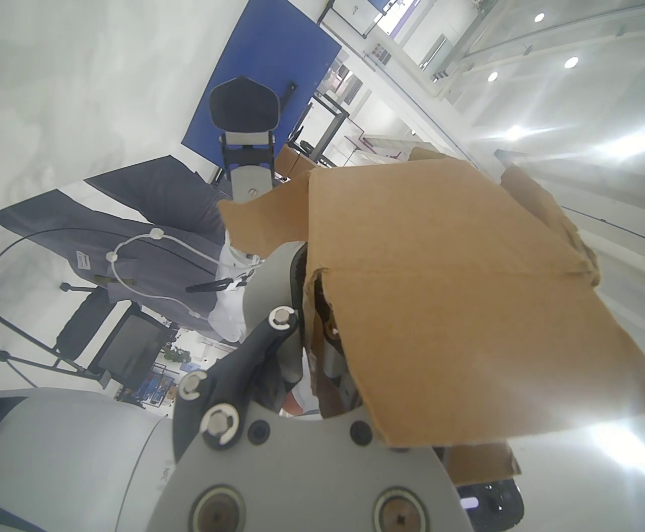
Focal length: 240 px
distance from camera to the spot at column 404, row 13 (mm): 4593
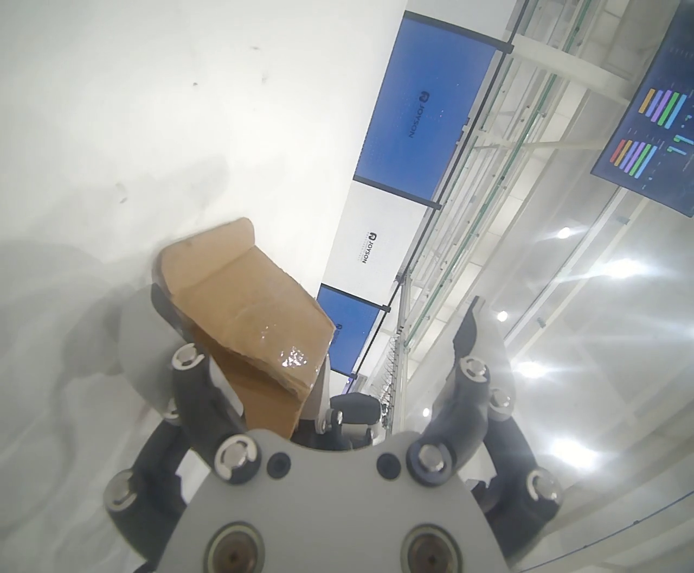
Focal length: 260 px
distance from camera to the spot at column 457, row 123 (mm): 2537
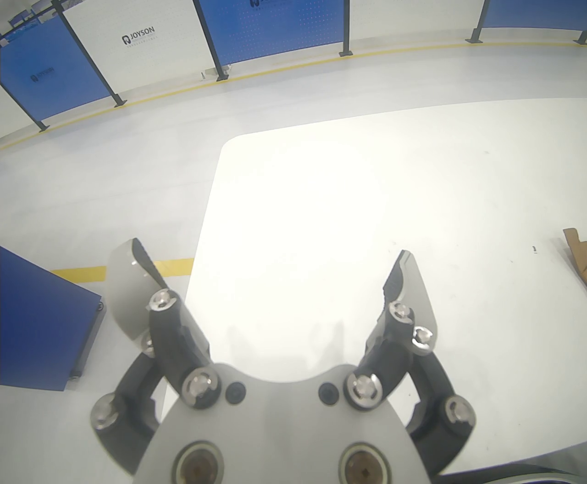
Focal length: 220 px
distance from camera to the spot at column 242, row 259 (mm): 330
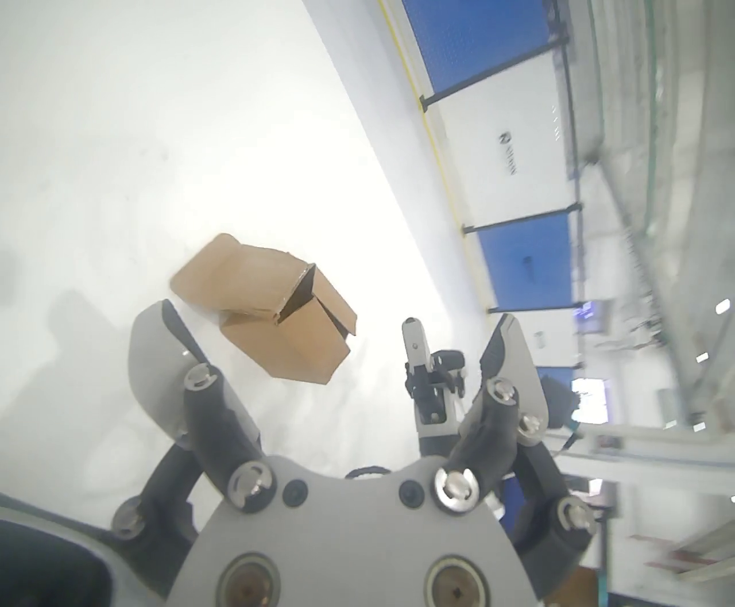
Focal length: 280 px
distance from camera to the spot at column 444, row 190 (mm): 3028
